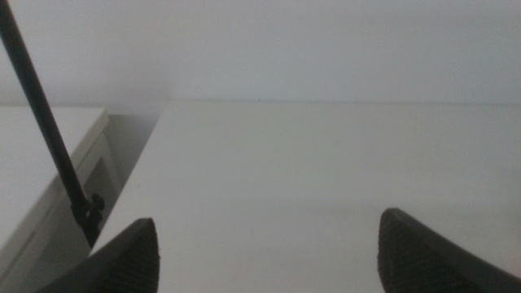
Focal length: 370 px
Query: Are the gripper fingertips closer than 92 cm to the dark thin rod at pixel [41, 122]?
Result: yes
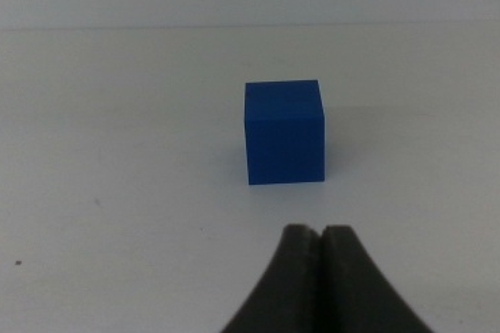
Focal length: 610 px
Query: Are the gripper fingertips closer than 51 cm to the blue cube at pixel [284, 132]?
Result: yes
